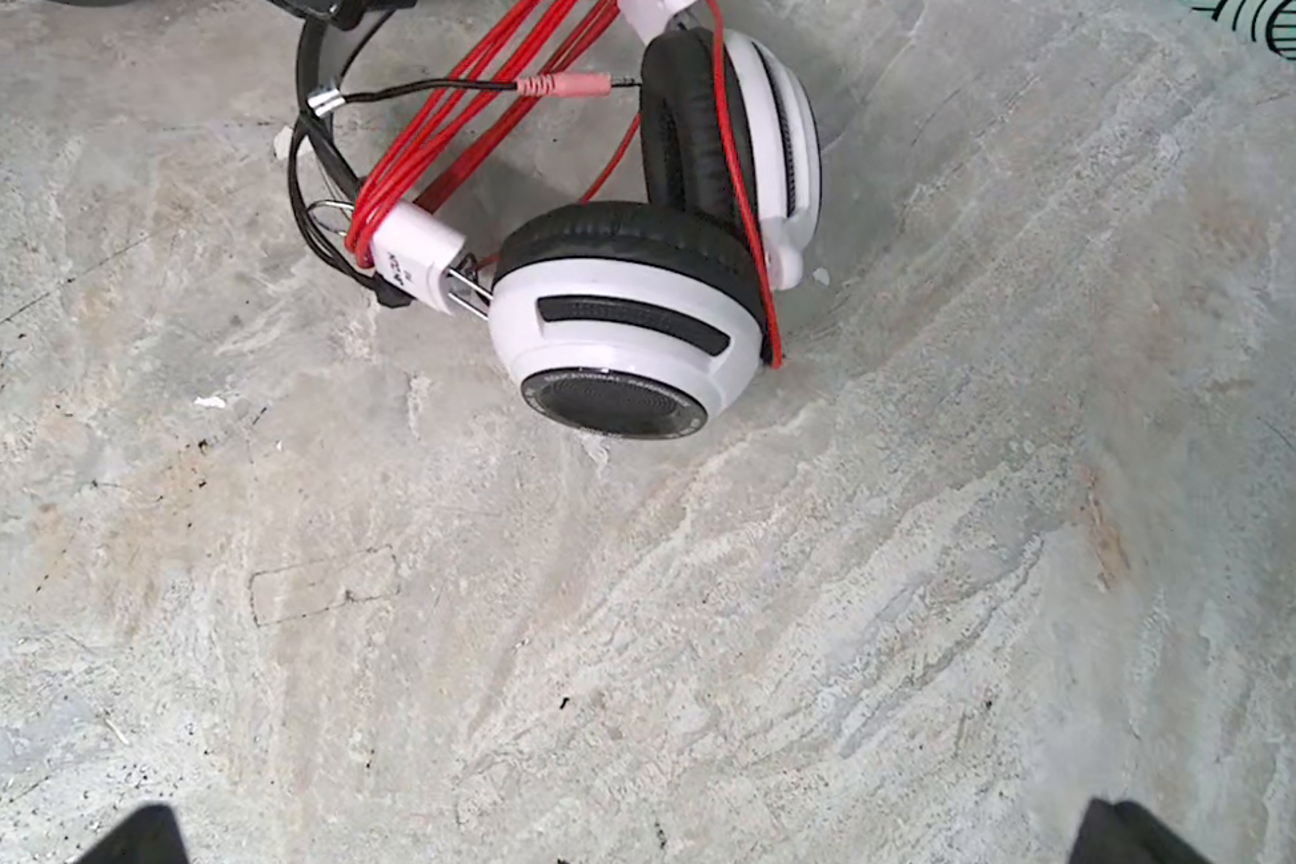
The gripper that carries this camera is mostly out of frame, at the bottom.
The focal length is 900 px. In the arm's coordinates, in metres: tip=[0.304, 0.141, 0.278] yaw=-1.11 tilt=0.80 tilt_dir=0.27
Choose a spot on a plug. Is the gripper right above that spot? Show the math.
Plug: at (561, 84)
Spot straight below the gripper: (491, 704)
Error right in the image: about 0.015 m
Error up in the image: about 0.209 m
Image right, in the arm's axes = (cos(yaw), sin(yaw)) = (cos(-1.11), sin(-1.11)) = (0.445, -0.896)
Image up, in the arm's axes = (-sin(yaw), cos(yaw)) = (0.896, 0.445)
Move = error right * image right + error up * image up = 0.015 * (0.445, -0.896) + 0.209 * (0.896, 0.445) = (0.194, 0.080) m
Target = tip + move = (0.304, 0.141) + (0.194, 0.080) = (0.498, 0.221) m
Length of the move = sqrt(0.194^2 + 0.080^2) = 0.210 m
Lined up (within 0.02 m)? 0.210 >= 0.02, so no
